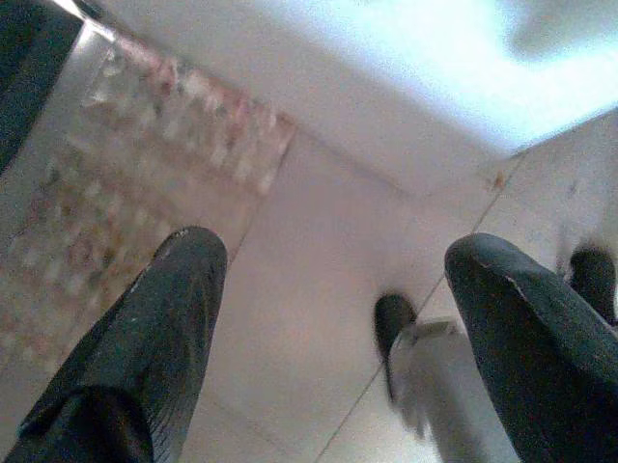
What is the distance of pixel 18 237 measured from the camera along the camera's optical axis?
73.3 centimetres

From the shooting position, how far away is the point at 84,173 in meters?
0.718

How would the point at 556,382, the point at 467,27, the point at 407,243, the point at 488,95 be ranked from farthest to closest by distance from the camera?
the point at 407,243, the point at 488,95, the point at 467,27, the point at 556,382

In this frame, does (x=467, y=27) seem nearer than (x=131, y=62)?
Yes

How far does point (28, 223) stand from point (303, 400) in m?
0.608

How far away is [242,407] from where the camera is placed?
707 mm

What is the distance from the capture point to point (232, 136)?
0.691m

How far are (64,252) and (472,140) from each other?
2.420 ft

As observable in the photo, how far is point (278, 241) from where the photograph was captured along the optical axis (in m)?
0.688

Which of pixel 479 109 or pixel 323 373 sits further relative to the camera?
pixel 323 373

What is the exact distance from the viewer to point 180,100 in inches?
27.45

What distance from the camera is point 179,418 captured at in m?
0.070

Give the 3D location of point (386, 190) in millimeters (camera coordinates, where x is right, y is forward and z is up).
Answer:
(124, 662, 69)

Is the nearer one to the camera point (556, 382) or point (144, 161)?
point (556, 382)

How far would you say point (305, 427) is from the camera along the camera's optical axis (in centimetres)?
69.7

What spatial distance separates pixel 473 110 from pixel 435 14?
0.084 metres

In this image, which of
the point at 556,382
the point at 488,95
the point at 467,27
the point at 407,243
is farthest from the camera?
the point at 407,243

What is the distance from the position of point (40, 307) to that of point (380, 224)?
65.6 cm

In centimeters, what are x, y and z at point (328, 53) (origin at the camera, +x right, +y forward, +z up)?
(1.1, 28.8, 13.1)

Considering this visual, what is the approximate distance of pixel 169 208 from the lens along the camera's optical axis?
0.708 m

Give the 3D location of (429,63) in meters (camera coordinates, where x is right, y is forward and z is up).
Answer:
(0.066, 0.223, 0.096)

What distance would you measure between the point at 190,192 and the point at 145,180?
0.088 metres
